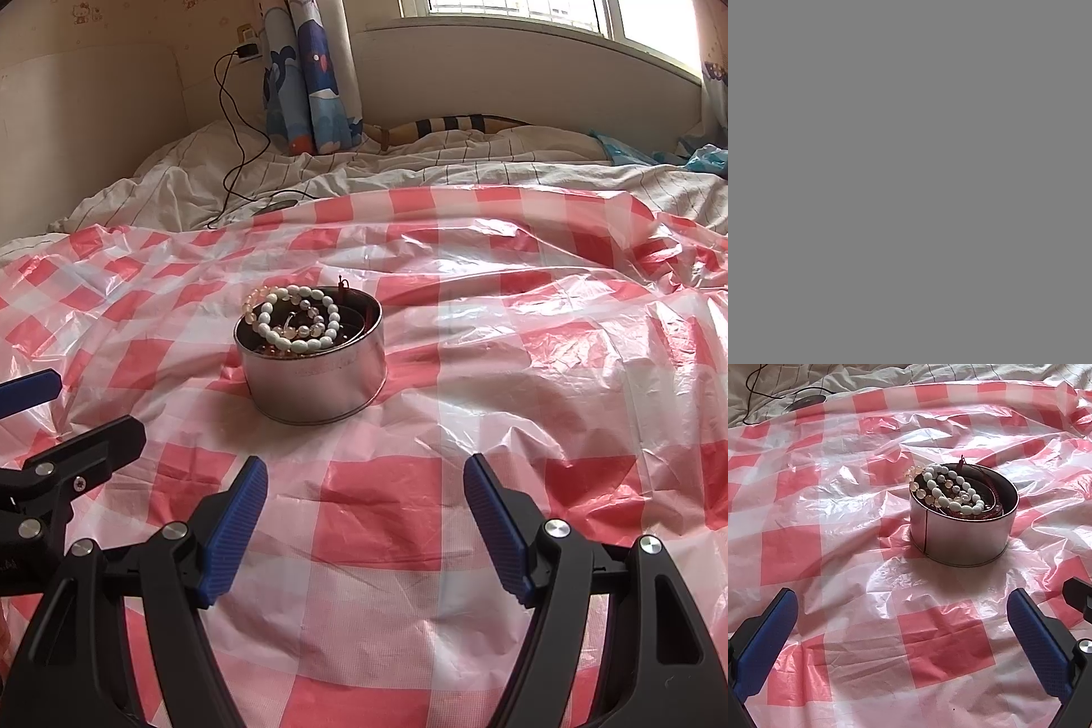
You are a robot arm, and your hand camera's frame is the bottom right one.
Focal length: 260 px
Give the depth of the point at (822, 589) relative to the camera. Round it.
0.20 meters
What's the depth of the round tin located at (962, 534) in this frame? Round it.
0.20 meters
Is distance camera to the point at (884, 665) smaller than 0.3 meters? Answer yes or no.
Yes
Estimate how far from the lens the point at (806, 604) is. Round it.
0.20 meters
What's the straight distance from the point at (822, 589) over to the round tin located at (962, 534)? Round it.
0.12 meters
